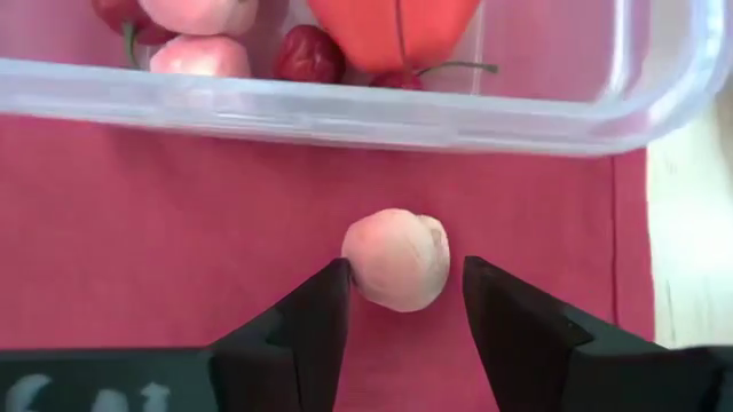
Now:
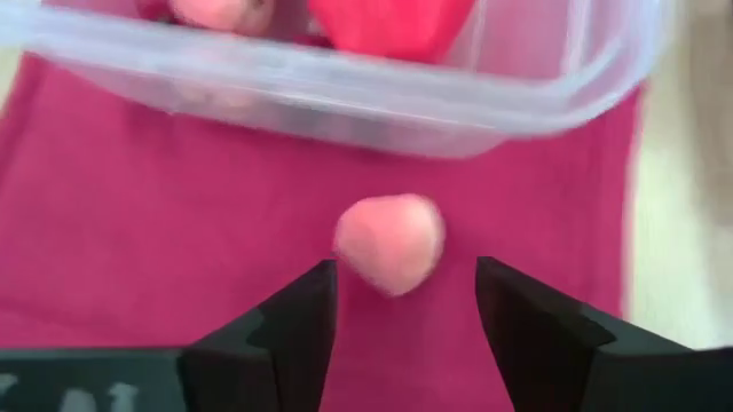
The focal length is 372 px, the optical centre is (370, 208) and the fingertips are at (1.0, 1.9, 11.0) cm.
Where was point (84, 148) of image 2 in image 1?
[71, 183]
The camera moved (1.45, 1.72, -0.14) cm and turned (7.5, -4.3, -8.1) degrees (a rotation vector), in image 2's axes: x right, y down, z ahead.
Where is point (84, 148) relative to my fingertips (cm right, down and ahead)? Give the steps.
In image 1: (71, 183)
Lens distortion: small
With the camera's turn undone = (71, 183) rotated by (-7.5, 4.3, 8.1) degrees = (119, 194)
Disparity in y = 194 − 148 = 46 px
Pixels from centre = 194 − 208 = -14 px
Depth = (focal length × move down − pixels from centre × move ahead) ÷ disparity = (372 × 1.72 − (-14) × (-0.14)) ÷ 46 = (639.84 − 1.96) ÷ 46 = 637.88 ÷ 46 = 13.9 cm
Right of the camera = (x − centre x) × depth ÷ focal length = (84 − 370) × 13.9 ÷ 372 = -10.7 cm
Down from the camera = (y − centre y) × depth ÷ focal length = (148 − 208) × 13.9 ÷ 372 = -2.2 cm
From the fingertips = (right, down, depth) − fingertips = (-10.7, -2.2, 13.9) − (1.0, 1.9, 11.0) = (-11.7, -4.1, 2.9) cm
Between the fingers? no
